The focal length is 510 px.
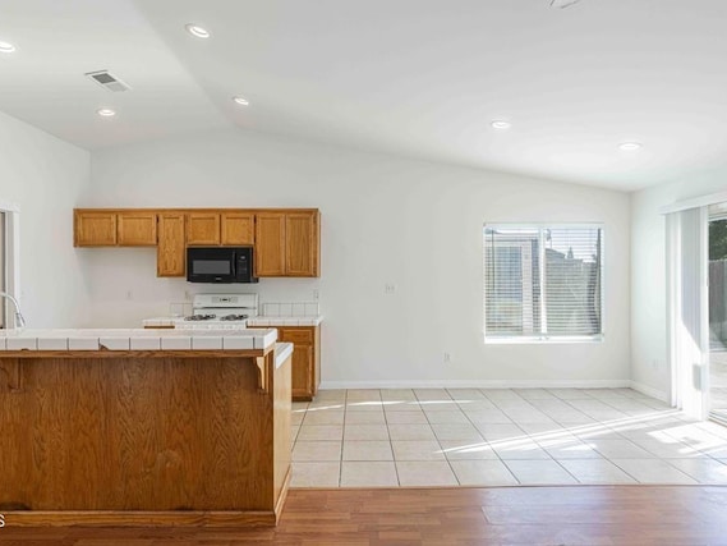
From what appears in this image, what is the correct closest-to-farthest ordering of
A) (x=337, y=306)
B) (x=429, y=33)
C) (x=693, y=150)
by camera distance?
1. (x=429, y=33)
2. (x=693, y=150)
3. (x=337, y=306)

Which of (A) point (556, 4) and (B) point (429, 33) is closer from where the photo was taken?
(A) point (556, 4)

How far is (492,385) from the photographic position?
599cm

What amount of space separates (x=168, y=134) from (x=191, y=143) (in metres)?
0.27

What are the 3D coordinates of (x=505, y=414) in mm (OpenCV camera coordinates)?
(1356, 1357, 4848)

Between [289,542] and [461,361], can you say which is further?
[461,361]

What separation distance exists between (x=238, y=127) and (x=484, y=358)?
156 inches

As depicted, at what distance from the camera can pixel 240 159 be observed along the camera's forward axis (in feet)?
19.5

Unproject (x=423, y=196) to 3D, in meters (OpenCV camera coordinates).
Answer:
(0.71, -0.91, 5.99)

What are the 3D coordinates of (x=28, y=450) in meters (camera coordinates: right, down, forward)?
(-1.76, 0.93, 2.64)

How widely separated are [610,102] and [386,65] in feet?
5.07

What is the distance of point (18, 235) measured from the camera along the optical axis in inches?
186

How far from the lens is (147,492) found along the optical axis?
2.67 metres

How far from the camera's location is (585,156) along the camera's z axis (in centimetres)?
480

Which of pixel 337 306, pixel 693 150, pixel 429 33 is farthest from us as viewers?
pixel 337 306

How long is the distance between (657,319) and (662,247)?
2.54 feet

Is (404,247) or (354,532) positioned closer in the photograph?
(354,532)

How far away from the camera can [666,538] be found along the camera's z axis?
256 centimetres

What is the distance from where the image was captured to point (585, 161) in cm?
496

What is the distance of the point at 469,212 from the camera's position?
600 centimetres

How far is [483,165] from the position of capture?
576 centimetres

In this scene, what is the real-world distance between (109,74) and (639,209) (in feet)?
18.2

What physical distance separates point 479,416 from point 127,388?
129 inches
